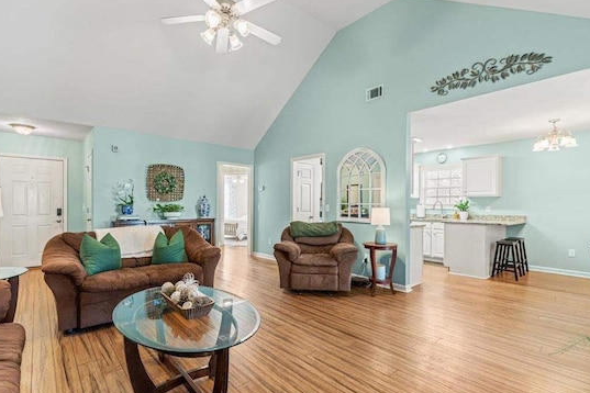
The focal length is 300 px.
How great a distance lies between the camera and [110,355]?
2.40m

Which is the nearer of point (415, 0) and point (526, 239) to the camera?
point (415, 0)

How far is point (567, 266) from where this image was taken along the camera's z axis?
17.7 feet

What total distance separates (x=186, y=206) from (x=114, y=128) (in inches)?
76.3

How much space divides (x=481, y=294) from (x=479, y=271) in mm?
1085

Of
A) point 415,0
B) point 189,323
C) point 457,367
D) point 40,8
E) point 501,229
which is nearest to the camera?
point 189,323

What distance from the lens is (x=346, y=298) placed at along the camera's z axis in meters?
4.01

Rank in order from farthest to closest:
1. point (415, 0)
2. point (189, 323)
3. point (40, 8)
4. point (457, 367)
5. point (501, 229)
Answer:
point (501, 229), point (415, 0), point (40, 8), point (457, 367), point (189, 323)

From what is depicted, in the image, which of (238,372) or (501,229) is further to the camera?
(501,229)

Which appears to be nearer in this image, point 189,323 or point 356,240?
point 189,323

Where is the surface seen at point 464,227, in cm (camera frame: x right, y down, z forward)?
(297, 55, 534)

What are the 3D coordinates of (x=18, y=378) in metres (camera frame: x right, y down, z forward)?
(-1.36, 0.89, 1.41)

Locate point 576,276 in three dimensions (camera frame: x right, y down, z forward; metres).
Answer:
(4.79, 1.36, 5.26)

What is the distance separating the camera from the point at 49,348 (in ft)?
8.10

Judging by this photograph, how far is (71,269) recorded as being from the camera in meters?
2.65

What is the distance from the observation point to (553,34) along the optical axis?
3078 millimetres

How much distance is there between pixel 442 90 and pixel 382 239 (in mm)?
2148

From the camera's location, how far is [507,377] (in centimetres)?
224

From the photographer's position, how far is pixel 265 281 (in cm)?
470

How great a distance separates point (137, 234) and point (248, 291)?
1664 millimetres

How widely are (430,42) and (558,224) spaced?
13.5 ft

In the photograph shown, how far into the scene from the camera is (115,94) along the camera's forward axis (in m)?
4.50

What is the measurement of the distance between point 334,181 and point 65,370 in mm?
4237
